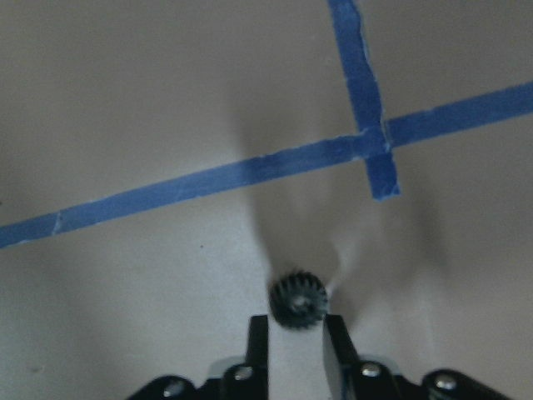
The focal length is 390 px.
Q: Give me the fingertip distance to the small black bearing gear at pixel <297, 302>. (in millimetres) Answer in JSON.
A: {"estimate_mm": 19}
